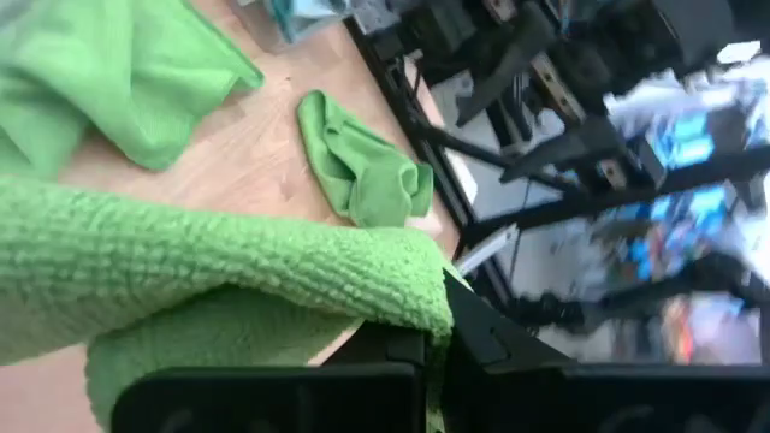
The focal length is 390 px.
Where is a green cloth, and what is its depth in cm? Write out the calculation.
Pixel: (375, 184)
Edges: (303, 134), (422, 216)
Span in pixels = sqrt((422 - 303)^2 + (216 - 134)^2) = 145 px
True span ≈ 18.7 cm
Depth = focal length * true span / span in pixels = 390 * 18.7 / 145 = 50.3 cm
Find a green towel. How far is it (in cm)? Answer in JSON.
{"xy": [124, 270], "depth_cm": 6.9}
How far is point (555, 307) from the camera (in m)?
0.771
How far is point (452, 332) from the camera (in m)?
0.073
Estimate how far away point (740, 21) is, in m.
0.228
